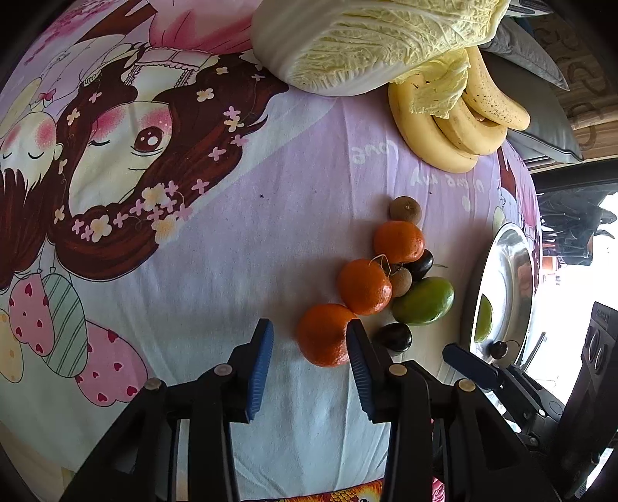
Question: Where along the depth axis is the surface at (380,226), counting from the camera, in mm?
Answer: approximately 163mm

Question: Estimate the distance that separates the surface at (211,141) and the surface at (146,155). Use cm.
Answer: approximately 4.3cm

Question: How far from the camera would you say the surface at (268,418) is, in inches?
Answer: approximately 5.5in

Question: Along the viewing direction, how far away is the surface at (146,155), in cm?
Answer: approximately 11.2cm

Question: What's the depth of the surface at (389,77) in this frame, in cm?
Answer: approximately 11.0cm

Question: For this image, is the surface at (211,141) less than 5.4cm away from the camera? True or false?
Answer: false

